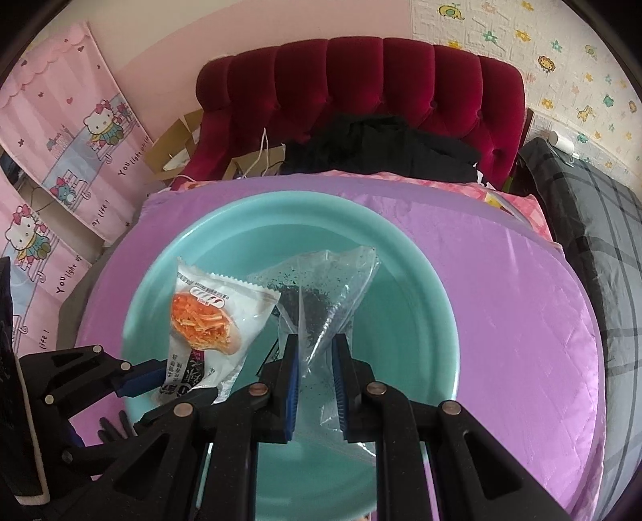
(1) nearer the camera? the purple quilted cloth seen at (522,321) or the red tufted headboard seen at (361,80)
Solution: purple quilted cloth
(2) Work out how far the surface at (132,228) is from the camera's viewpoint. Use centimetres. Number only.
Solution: 36.5
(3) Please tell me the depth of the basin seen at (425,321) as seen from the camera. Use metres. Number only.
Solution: 0.155
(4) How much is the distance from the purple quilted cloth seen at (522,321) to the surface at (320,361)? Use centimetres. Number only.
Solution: 24.0
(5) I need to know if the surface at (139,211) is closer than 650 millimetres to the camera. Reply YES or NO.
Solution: NO
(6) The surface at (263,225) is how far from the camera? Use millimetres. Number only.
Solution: 226
